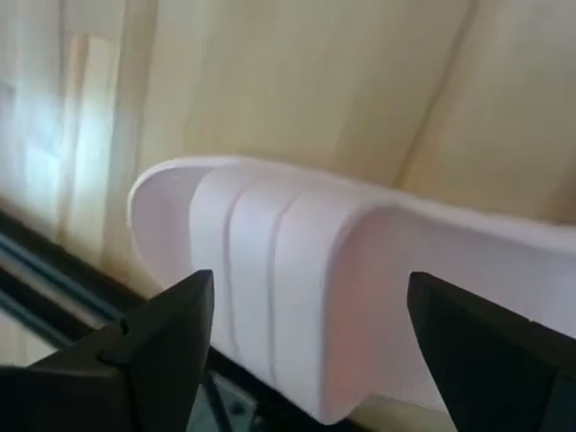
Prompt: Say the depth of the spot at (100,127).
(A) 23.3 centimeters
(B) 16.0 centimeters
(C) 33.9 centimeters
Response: A

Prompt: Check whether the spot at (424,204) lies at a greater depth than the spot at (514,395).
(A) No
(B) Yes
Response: B

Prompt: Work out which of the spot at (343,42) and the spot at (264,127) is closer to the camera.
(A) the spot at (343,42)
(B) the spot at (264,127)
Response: A

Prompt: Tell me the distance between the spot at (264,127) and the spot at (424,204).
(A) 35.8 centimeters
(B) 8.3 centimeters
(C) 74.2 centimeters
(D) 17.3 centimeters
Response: B

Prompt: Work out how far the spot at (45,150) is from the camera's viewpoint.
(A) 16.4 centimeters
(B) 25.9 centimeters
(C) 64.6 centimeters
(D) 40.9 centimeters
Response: B

